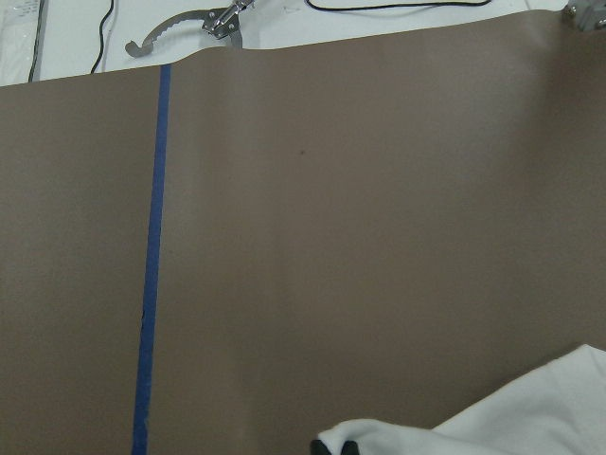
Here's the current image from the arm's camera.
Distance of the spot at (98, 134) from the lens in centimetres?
39 centimetres
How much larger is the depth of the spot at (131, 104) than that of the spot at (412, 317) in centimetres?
10 centimetres
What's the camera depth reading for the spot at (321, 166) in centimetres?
35 centimetres
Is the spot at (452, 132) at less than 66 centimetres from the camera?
Yes
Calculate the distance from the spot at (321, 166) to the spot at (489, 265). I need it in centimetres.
15 centimetres
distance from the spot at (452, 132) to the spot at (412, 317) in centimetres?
15 centimetres
